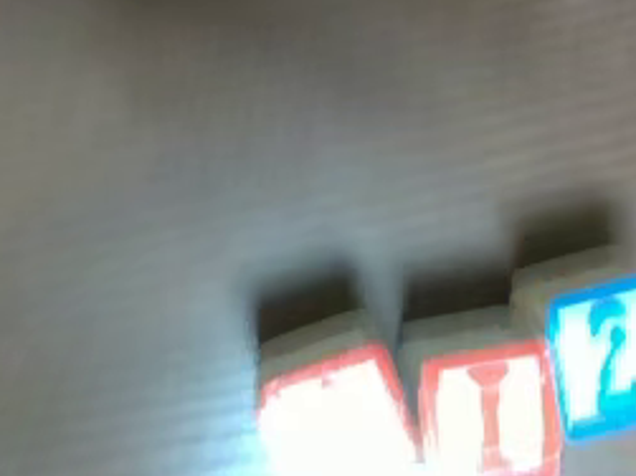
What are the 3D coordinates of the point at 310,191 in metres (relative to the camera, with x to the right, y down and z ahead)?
(-0.002, -0.011, 0.200)

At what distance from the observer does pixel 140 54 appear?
192mm

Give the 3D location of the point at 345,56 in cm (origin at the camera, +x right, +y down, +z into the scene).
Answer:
(0.6, -4.1, 19.5)

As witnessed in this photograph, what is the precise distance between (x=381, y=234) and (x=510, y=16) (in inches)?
2.31

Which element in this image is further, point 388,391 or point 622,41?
point 622,41

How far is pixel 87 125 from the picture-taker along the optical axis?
0.19m

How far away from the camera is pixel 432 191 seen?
7.94 inches

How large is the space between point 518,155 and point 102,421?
122 millimetres

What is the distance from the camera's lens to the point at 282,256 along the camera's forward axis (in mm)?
202

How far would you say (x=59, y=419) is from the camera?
204 millimetres

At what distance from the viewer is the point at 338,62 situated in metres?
0.20

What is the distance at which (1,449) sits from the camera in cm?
20.5

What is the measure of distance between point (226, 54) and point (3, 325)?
8.4 centimetres

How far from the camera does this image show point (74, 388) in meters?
0.20

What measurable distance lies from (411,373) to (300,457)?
0.03 metres

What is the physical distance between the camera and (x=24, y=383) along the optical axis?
20.2 cm

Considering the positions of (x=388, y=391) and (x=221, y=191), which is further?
(x=221, y=191)

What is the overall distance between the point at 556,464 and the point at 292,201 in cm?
8.7

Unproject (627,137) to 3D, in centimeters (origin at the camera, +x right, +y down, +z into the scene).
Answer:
(7.5, -2.4, 20.3)

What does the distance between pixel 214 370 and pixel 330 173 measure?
57 millimetres

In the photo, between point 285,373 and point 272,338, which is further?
point 272,338
